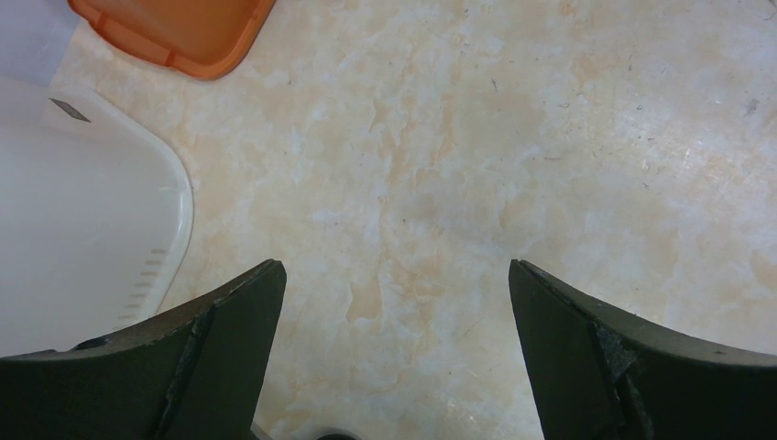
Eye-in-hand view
1. Left or right of the gripper: the small black label @ 69,109?
left
2. How far does the TCP still need to travel forward to reach the level of the orange bin @ 190,36 (millimetres)?
264 millimeters
3. how far do the fingers have to go forward to get to the small black label @ 69,109
Report lengths in millimetres.
230 millimeters
4. Estimate how far the orange bin @ 190,36 sits to the left or right of the gripper tips. Report lengths in millimetres.
left: 181 millimeters
